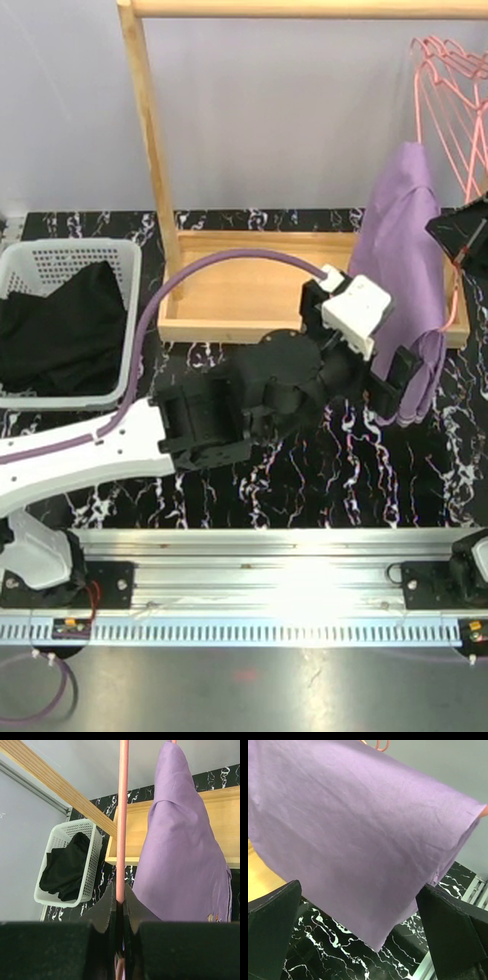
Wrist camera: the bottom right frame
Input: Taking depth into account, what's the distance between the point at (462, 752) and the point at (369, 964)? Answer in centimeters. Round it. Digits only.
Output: 56
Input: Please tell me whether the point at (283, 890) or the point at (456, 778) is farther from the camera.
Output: point at (456, 778)
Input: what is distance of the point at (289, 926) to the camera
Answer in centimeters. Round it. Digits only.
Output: 13
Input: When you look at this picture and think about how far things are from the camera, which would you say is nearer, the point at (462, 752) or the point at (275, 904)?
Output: point at (275, 904)
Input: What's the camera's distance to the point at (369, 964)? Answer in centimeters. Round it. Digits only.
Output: 45
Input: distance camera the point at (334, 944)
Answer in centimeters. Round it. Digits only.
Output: 46
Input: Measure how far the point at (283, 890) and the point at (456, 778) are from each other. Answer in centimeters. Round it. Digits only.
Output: 56
